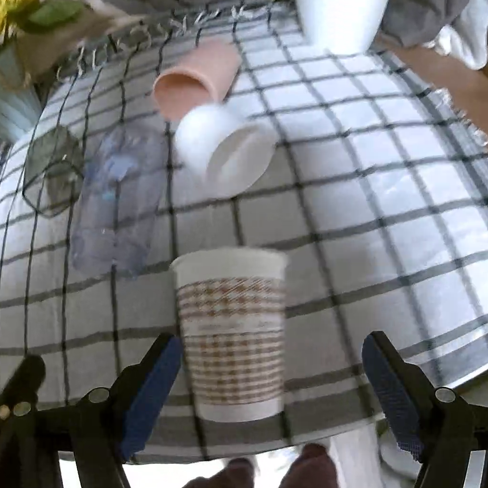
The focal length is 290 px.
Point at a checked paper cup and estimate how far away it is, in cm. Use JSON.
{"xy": [231, 291], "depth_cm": 15.0}
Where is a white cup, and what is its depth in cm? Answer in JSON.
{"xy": [228, 151], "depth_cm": 20.8}
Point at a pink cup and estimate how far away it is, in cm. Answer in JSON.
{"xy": [202, 78], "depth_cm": 23.3}
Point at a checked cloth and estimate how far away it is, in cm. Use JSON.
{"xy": [387, 203], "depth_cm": 24.0}
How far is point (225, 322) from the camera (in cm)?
14.8
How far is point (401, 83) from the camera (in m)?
0.309
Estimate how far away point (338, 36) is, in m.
0.318
